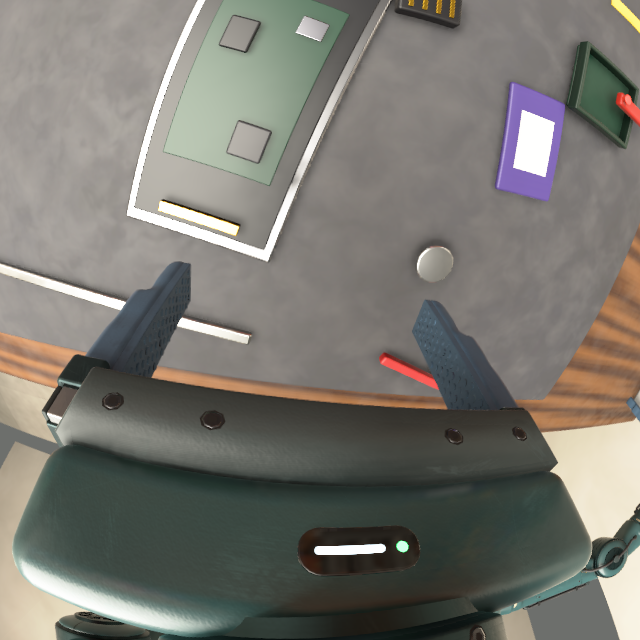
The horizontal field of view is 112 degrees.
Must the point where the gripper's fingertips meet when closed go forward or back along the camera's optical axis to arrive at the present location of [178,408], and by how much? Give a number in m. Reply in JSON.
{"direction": "back", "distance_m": 0.095}

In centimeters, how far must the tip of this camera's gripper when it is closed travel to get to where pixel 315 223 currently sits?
15.7

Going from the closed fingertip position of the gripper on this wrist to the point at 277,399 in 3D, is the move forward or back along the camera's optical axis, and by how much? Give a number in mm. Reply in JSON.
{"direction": "back", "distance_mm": 87}

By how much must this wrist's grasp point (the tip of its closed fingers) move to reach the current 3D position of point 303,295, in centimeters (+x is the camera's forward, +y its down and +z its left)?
(17.6, -1.5, 1.1)

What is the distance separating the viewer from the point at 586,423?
562 mm

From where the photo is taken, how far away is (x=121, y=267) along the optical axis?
0.29 meters

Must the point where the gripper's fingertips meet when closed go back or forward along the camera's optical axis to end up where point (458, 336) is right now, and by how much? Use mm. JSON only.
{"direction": "back", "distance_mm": 24}

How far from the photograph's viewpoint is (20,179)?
0.737 feet

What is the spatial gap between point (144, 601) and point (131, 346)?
0.07 meters

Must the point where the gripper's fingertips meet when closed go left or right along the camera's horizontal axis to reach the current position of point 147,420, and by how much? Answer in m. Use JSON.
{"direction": "left", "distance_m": 0.027}

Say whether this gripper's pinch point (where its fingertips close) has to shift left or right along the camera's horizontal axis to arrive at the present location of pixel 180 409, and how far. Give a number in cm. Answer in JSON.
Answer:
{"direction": "left", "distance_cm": 2.1}

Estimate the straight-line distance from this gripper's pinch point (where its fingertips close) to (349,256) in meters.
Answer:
0.17

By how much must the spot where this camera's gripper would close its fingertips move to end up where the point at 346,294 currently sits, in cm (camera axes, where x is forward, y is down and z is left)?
(17.8, -1.6, -3.2)

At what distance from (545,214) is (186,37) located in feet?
1.28

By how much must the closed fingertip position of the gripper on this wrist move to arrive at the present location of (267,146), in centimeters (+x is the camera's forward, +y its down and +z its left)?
(8.6, -13.0, 3.7)

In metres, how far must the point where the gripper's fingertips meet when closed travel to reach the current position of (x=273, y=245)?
0.15

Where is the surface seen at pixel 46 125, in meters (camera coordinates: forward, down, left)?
(0.202, -0.191, 0.269)

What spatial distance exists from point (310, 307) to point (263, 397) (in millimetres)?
273

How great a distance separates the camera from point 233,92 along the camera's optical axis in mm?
211

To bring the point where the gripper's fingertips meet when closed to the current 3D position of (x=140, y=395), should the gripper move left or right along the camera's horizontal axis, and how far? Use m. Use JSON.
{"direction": "left", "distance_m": 0.030}
